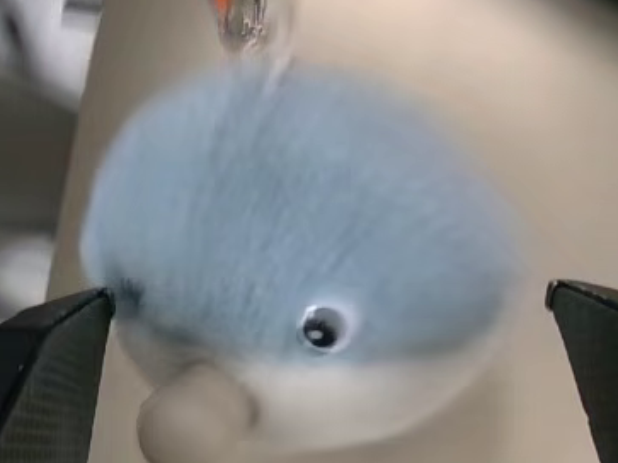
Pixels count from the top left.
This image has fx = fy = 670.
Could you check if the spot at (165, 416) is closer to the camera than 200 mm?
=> yes
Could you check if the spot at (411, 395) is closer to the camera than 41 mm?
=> no
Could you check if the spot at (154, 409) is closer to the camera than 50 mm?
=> no
